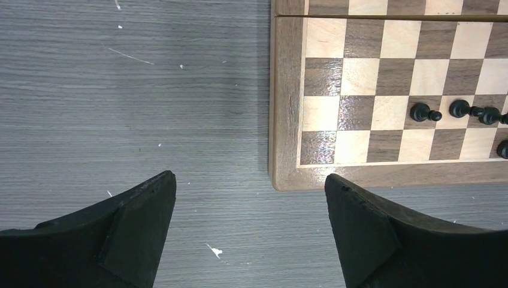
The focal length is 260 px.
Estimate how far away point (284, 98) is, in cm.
20.9
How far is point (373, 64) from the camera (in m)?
0.208
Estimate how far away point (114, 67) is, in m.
0.215
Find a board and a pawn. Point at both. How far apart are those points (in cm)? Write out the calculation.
Board: at (359, 68), depth: about 20.8 cm
Pawn: at (422, 114), depth: about 21.6 cm
Gap across the image: about 6.7 cm
Depth gap = 21.6 - 20.8 = 0.8 cm
Distance = sqrt(gap across the image^2 + depth gap^2) = sqrt(6.7^2 + 0.8^2) = 6.7 cm
